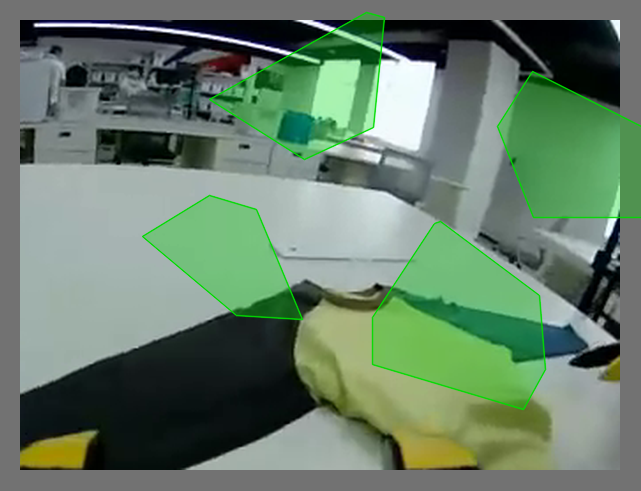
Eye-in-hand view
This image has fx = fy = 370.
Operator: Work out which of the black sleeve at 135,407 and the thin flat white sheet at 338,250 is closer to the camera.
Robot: the black sleeve
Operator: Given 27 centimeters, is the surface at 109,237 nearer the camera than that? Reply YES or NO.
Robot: NO
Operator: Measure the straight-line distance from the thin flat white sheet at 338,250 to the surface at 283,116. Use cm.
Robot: 234.2 centimeters
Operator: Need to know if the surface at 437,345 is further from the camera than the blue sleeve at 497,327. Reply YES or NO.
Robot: NO
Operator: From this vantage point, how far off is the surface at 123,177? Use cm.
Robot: 78.3 centimeters
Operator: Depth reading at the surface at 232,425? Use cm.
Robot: 24.0 centimeters
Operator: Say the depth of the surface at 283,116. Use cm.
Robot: 275.9 centimeters
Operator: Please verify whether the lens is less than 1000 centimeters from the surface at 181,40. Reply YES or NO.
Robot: YES
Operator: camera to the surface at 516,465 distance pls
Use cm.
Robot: 22.2 centimeters
